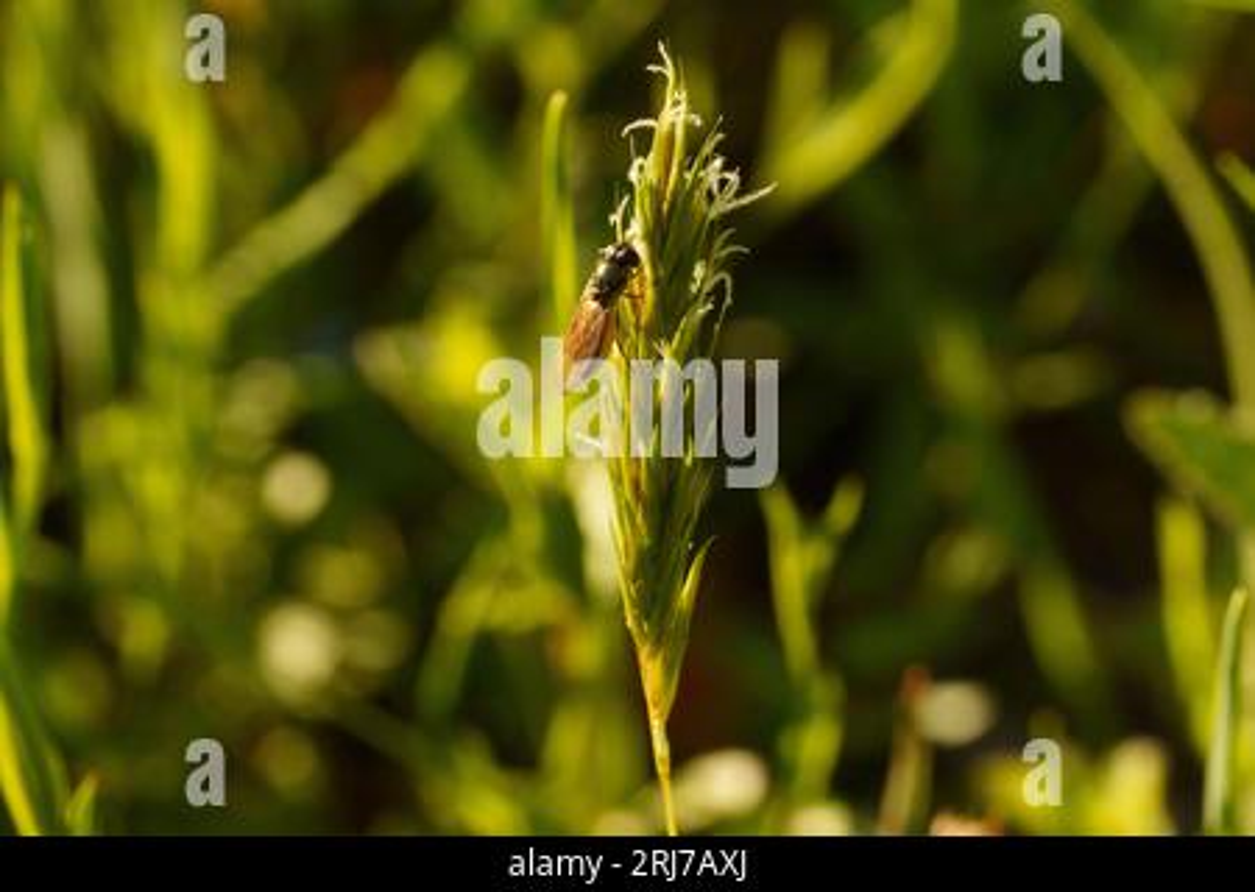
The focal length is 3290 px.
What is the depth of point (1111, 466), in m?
0.23
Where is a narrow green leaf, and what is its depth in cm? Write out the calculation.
Position in the image: (1186, 609)
Edges: (1178, 500), (1200, 754)
Apparent size = √((1200 - 1178)² + (754 - 500)²) = 255 px
Physical size ≈ 1.5 cm
Depth = focal length × physical size / apparent size = 3290 × 1.5 / 255 = 19.4 cm
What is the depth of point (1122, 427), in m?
0.22
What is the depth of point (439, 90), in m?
0.21
